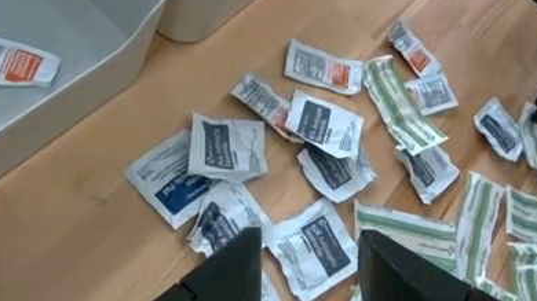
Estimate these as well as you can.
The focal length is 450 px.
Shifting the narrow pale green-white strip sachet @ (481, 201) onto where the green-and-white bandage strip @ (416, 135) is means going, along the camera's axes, 5.5 centimeters to the left, 5.1 centimeters up and 0.9 centimeters back.
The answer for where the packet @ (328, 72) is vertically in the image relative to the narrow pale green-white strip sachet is up.
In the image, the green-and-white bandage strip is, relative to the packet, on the right.
